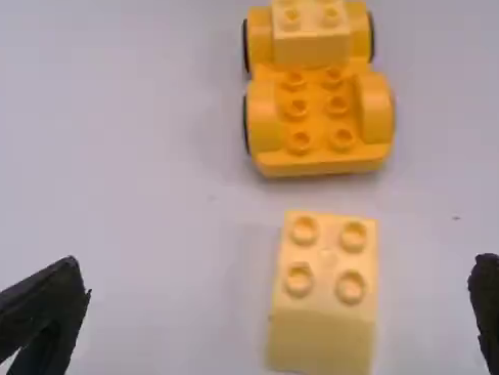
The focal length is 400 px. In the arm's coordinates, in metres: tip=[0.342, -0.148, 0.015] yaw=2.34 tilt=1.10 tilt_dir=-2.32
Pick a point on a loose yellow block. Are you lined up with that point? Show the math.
Loose yellow block: at (324, 294)
Spot straight below the gripper: (291, 311)
Offset right in the image ≈ 0.010 m
Offset up in the image ≈ 0.004 m
Image right, in the arm's axes = (cos(yaw), sin(yaw)) = (cos(2.34), sin(2.34)) = (-0.696, 0.718)
Image up, in the arm's axes = (-sin(yaw), cos(yaw)) = (-0.718, -0.696)
Move = offset right × image right + offset up × image up = 0.010 × (-0.696, 0.718) + 0.004 × (-0.718, -0.696) = (-0.010, 0.004) m
New position = tip + move = (0.342, -0.148) + (-0.010, 0.004) = (0.332, -0.144) m
Length of the move = √((-0.010)² + 0.004²) = 0.011 m
Lined up (within 0.02 m)? 0.011 < 0.02, so yes
